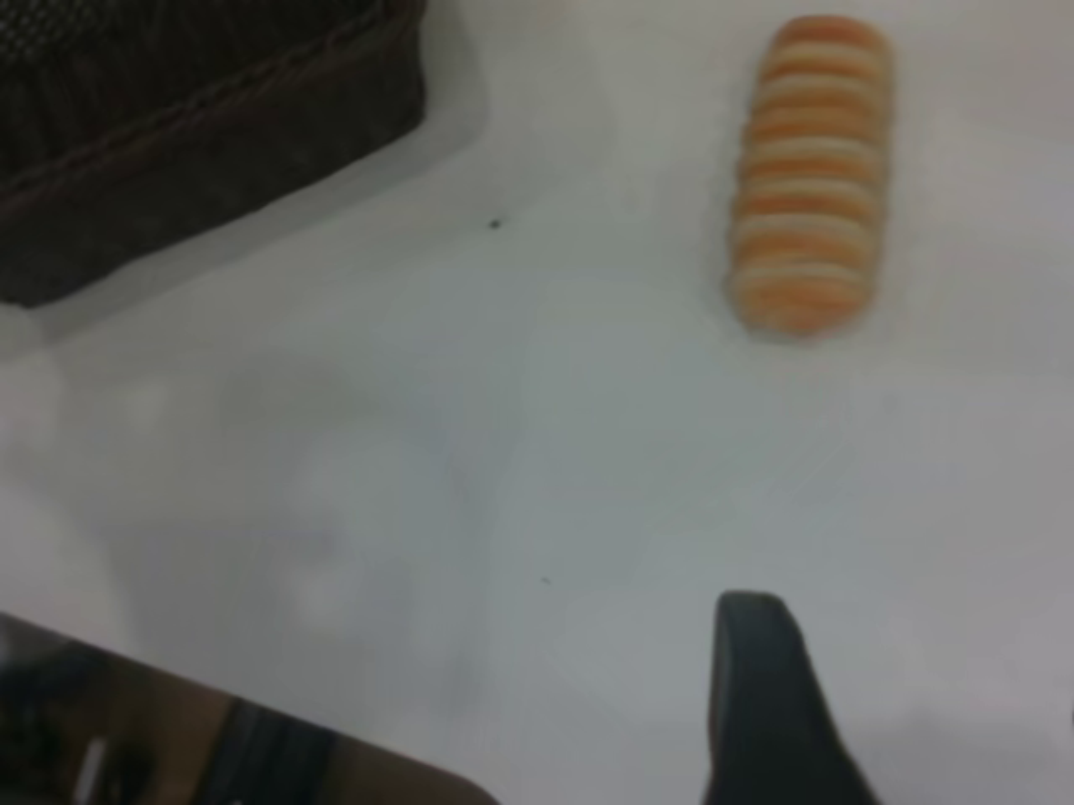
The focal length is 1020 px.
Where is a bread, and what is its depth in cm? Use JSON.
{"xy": [809, 175], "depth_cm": 42.7}
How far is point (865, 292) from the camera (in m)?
0.418
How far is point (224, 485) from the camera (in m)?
0.484
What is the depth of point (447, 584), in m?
0.447
